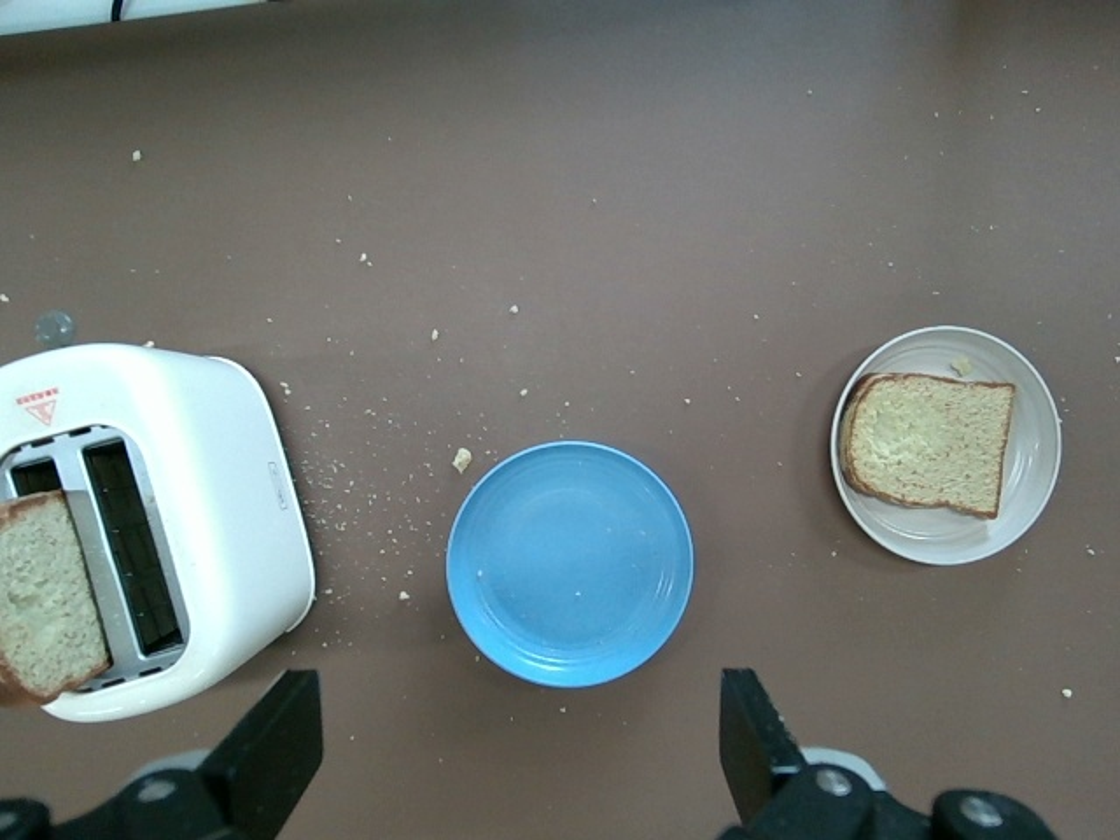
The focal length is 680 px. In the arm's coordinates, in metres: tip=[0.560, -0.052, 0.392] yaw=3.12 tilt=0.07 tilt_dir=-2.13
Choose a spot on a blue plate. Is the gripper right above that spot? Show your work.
Blue plate: pixel (569, 552)
Where the gripper would land: (538, 489)
Offset right in the image: about 0.025 m
Offset up in the image: about -0.053 m
Image right, in the arm's axes = (cos(yaw), sin(yaw)) = (cos(3.12), sin(3.12)) = (-1.000, 0.022)
Image up, in the arm's axes = (-sin(yaw), cos(yaw)) = (-0.022, -1.000)
Move = offset right * image right + offset up * image up = 0.025 * (-1.000, 0.022) + (-0.053) * (-0.022, -1.000) = (-0.024, 0.054) m
Target = tip + move = (0.560, -0.052) + (-0.024, 0.054) = (0.536, 0.002) m
Length of the move = sqrt((-0.024)^2 + 0.054^2) = 0.059 m
Lined up (within 0.02 m)? 0.059 >= 0.02, so no
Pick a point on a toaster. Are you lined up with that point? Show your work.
Toaster: pixel (158, 441)
Where the gripper would land: (538, 489)
Offset right in the image: about -0.219 m
Offset up in the image: about 0.051 m
Image right, in the arm's axes = (cos(yaw), sin(yaw)) = (cos(3.12), sin(3.12)) = (-1.000, 0.022)
Image up, in the arm's axes = (-sin(yaw), cos(yaw)) = (-0.022, -1.000)
Move = offset right * image right + offset up * image up = -0.219 * (-1.000, 0.022) + 0.051 * (-0.022, -1.000) = (0.218, -0.056) m
Target = tip + move = (0.560, -0.052) + (0.218, -0.056) = (0.778, -0.108) m
Length of the move = sqrt(0.218^2 + (-0.056)^2) = 0.225 m
Lined up (within 0.02 m)? 0.225 >= 0.02, so no
